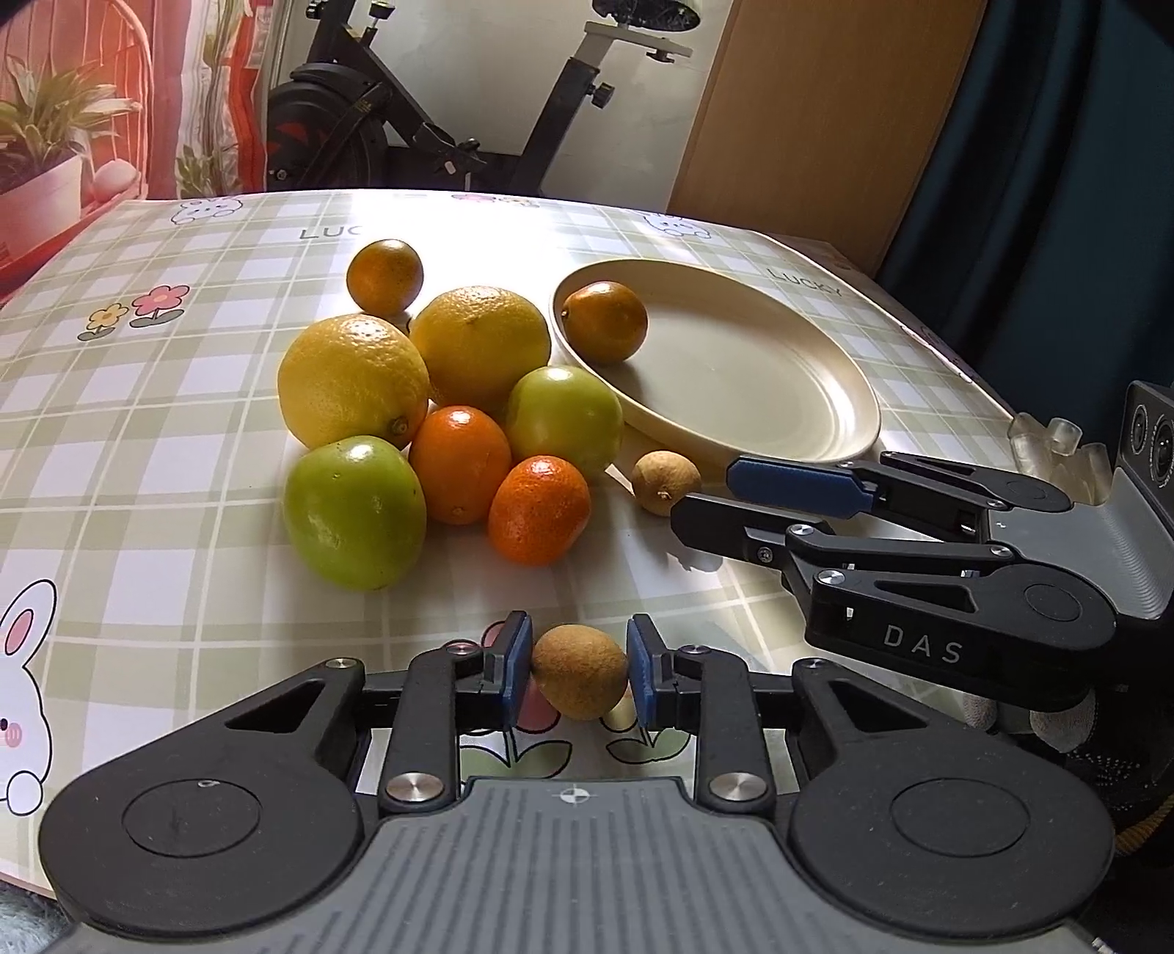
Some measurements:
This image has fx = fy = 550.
### Project the centers of the tangerine at pixel (540, 511) and the green fruit at pixel (352, 505) onto the image's horizontal axis. Which end of the resulting interval, right or left, comes from the tangerine at pixel (540, 511)?
right

### After swapping the tangerine at pixel (540, 511) with the green fruit at pixel (352, 505), is the tangerine at pixel (540, 511) on the left or right side of the green fruit at pixel (352, 505), as seen by the camera?
left

